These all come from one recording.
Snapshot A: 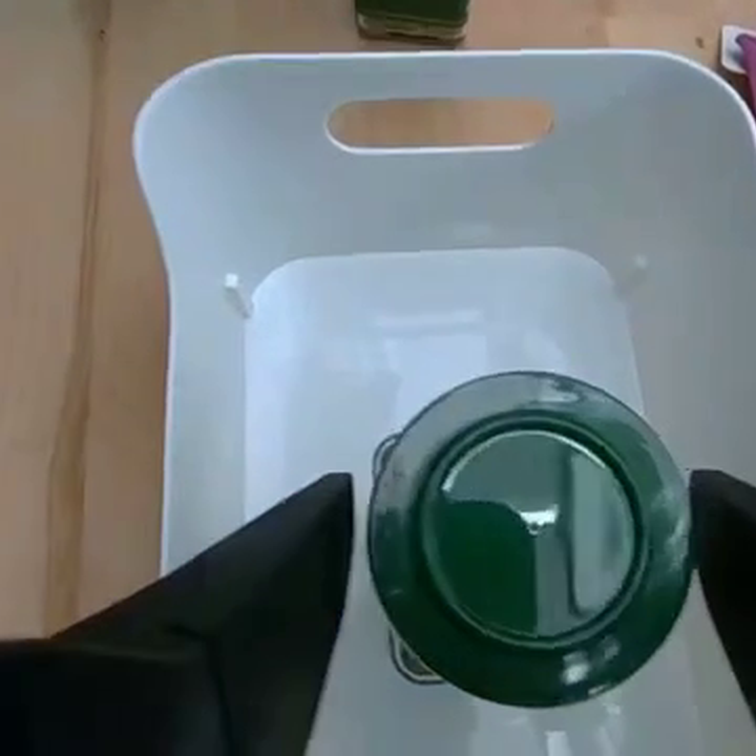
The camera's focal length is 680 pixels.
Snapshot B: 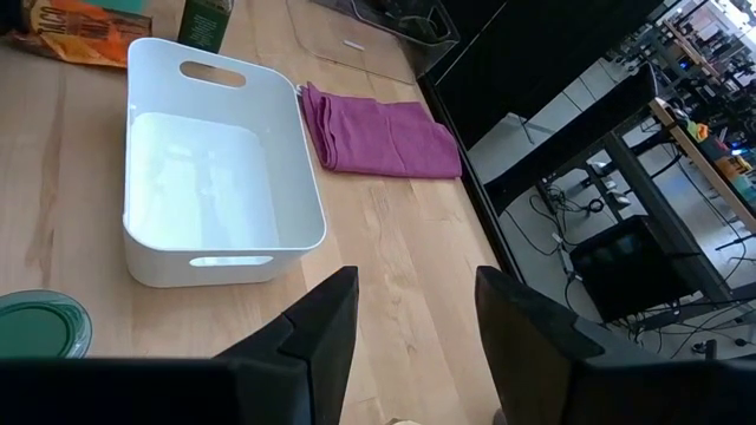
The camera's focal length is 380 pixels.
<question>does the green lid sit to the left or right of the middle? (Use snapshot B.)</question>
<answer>left</answer>
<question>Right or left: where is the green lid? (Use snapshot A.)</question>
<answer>right</answer>
